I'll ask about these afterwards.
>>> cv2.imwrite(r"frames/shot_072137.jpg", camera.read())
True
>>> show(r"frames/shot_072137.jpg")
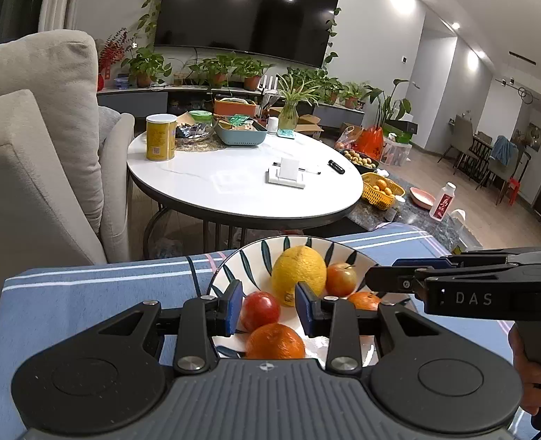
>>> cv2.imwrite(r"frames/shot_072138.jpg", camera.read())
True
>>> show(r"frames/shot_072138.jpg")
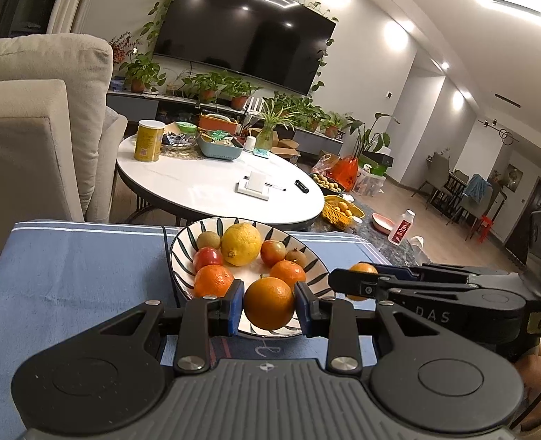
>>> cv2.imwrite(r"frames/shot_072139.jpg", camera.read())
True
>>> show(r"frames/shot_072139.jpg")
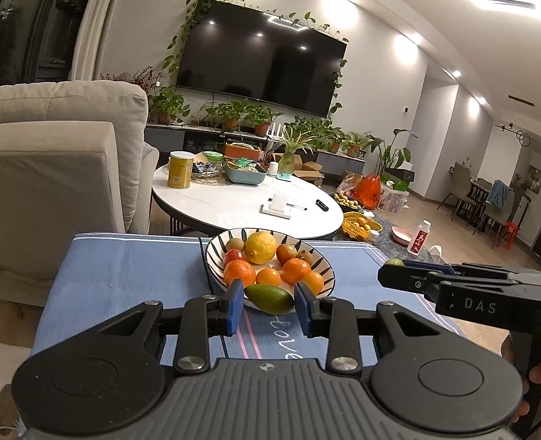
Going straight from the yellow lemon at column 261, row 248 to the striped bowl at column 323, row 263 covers 9.9 centimeters.
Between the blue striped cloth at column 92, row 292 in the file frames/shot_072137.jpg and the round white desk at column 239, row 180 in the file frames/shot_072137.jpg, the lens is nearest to the blue striped cloth.
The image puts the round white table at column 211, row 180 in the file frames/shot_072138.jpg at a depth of 77.2 centimeters.
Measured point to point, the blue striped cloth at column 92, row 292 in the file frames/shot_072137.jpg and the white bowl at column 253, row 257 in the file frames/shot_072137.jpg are 15.0 centimeters apart.
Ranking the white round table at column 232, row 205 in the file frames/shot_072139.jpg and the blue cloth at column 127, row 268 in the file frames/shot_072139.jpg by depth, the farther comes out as the white round table.
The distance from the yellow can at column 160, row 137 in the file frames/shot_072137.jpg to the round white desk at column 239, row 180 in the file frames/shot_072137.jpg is 24.9 centimeters.
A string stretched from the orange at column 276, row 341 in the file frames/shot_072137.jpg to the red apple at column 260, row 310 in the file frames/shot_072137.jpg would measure 3.3 centimeters.
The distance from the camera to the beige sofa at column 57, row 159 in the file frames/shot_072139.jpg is 28.8 centimeters.
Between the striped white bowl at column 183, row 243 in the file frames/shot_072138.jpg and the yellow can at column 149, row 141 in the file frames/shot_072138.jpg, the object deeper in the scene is the yellow can.
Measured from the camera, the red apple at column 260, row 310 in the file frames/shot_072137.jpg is 17.9 centimeters away.
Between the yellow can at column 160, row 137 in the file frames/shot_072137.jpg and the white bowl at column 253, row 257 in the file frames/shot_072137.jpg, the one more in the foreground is the white bowl.
